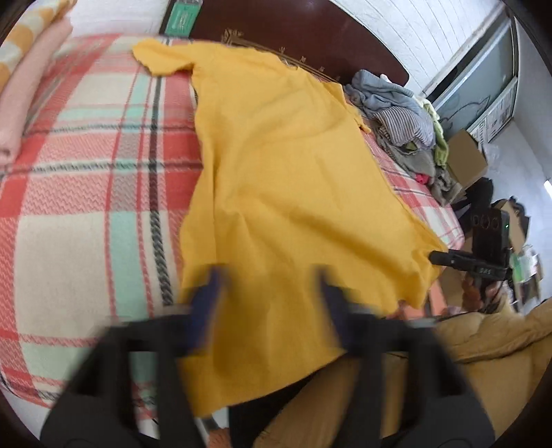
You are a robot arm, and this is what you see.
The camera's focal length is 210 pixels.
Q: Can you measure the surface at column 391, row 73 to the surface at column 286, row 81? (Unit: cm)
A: 57.2 centimetres
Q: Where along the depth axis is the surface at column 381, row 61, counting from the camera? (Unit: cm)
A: 51.0 centimetres
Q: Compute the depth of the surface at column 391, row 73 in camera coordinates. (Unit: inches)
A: 22.0 inches
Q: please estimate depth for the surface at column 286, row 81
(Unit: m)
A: 0.317 metres
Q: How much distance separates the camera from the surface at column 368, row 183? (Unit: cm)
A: 26.7 centimetres
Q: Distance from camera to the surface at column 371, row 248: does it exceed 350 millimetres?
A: Nope
